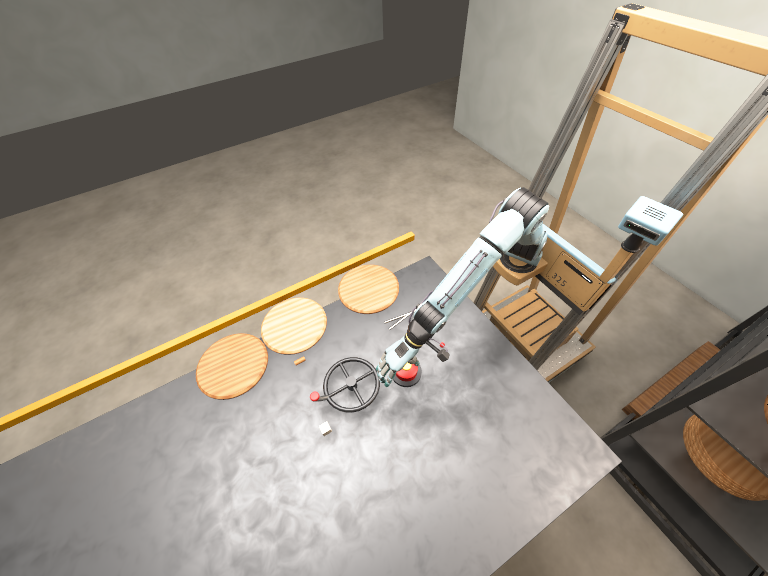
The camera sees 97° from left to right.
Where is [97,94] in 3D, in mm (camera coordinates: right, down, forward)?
(-3702, -2500, 4400)

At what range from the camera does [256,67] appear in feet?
16.743

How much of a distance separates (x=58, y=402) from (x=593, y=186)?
3455 mm

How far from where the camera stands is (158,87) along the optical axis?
4670 millimetres

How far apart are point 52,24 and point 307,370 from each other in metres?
5.389

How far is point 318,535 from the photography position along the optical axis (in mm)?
944

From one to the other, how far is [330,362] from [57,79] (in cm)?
549.5

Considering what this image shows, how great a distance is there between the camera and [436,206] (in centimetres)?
310.9

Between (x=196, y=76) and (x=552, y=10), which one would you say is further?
(x=196, y=76)

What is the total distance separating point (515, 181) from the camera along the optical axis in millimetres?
3289

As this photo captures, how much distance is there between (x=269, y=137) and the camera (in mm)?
3957

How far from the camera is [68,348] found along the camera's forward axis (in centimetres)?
234.7

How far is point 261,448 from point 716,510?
5.962 feet

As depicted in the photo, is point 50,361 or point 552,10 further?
point 552,10

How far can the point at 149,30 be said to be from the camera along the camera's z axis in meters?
4.248

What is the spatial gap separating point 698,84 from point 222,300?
3.309m

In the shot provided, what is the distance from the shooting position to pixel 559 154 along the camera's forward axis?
124.4 cm

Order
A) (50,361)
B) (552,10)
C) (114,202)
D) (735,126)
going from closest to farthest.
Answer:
(735,126) < (50,361) < (552,10) < (114,202)

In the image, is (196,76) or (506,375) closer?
(506,375)

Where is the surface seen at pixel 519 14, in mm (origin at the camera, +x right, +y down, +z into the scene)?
(1062, -2144, 2669)

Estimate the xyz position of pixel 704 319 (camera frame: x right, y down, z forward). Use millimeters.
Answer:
(2167, 213, 2302)

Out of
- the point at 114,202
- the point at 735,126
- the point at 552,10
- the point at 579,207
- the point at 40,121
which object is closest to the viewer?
the point at 735,126

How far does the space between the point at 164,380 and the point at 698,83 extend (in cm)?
365.4
